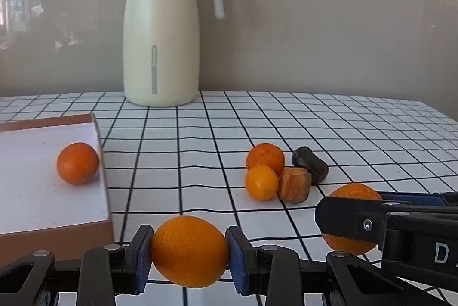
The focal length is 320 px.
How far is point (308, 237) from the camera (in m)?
0.24
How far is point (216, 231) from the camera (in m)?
0.14
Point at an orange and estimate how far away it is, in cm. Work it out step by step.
Location: (189, 251)
Edge pixels: (178, 285), (201, 219)
Apparent span = sqrt((201 - 178)^2 + (285 - 219)^2) = 70 px
True span: about 3.0 cm
Depth = focal length * true span / apparent span = 320 * 3.0 / 70 = 13.7 cm
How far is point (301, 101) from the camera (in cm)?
58.7
